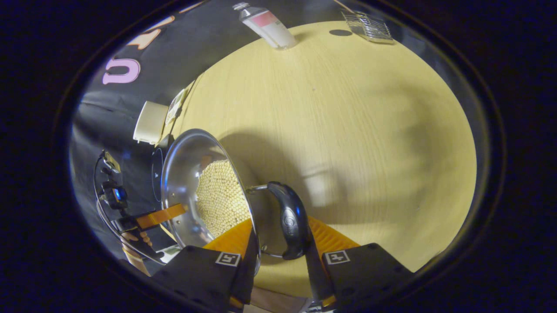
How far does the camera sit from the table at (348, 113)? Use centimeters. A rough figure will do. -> 15 cm.
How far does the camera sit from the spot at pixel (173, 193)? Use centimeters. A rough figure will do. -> 23 cm.
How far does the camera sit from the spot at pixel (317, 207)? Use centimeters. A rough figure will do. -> 16 cm.
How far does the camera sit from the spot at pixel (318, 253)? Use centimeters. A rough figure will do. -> 7 cm.
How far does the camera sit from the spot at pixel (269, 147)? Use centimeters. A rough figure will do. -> 20 cm.
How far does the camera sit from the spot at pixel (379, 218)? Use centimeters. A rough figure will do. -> 12 cm.
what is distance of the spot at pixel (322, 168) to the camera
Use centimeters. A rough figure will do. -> 16 cm.
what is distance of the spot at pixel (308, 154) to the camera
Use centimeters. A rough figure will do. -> 17 cm.
